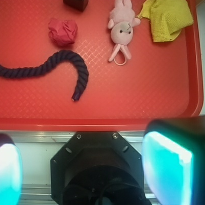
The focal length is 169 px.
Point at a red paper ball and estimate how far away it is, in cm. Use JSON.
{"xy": [62, 31], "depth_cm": 25.0}
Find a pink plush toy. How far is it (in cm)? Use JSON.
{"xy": [121, 27], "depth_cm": 26.2}
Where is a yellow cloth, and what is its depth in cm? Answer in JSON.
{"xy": [166, 12], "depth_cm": 27.0}
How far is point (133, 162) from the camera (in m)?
0.27
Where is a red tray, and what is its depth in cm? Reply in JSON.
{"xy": [82, 122], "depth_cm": 27.6}
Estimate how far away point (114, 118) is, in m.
0.28
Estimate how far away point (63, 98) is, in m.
0.28
